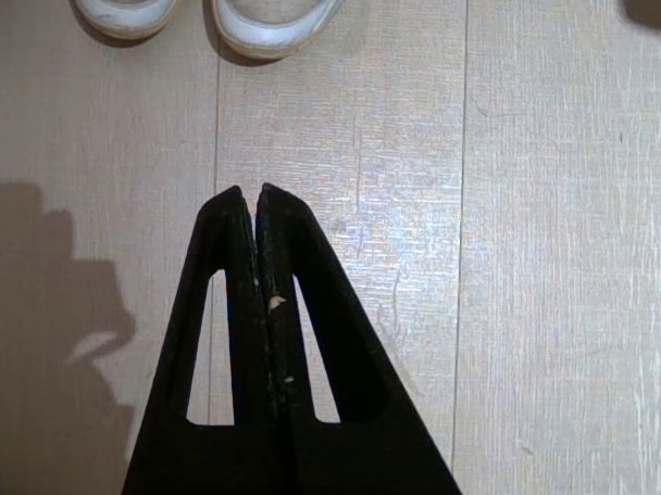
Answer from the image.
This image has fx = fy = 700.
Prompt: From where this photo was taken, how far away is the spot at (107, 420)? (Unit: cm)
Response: It's 57 centimeters away.

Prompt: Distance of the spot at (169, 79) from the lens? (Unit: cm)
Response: Maybe 56 centimeters.

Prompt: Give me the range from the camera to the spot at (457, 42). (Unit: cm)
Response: 60 centimeters from the camera.

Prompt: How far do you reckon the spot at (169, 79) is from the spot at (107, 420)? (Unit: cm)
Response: My estimate is 29 centimeters.

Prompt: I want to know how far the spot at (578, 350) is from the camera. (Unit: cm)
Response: Maybe 64 centimeters.

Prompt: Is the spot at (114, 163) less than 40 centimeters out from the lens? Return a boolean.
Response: False

